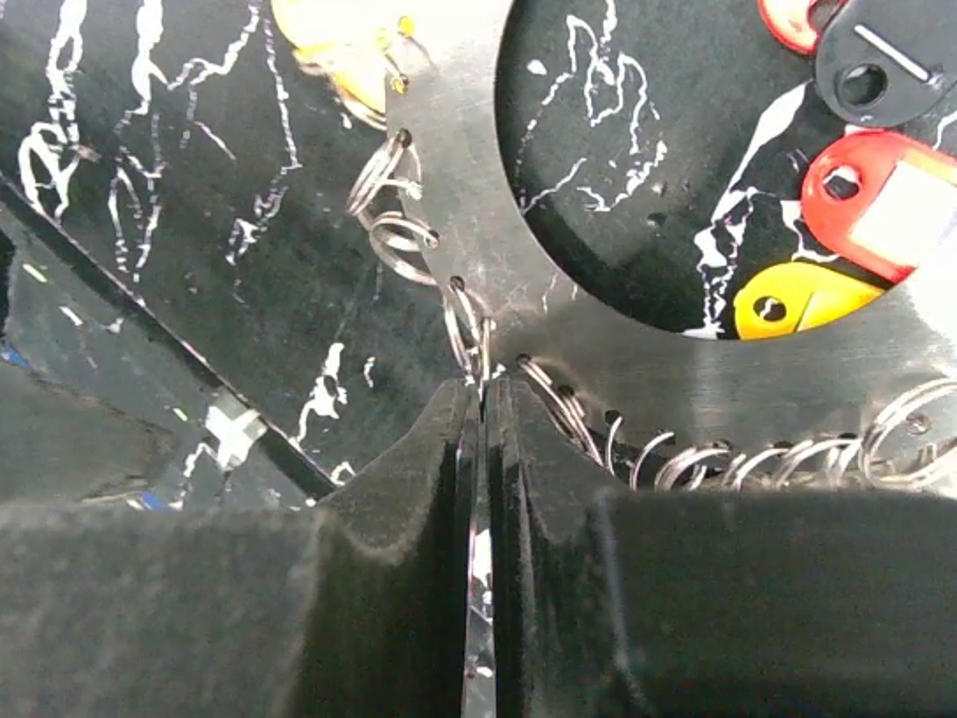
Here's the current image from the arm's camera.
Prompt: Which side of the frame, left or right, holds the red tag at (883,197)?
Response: right

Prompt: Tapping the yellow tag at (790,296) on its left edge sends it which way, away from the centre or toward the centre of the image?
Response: away from the centre

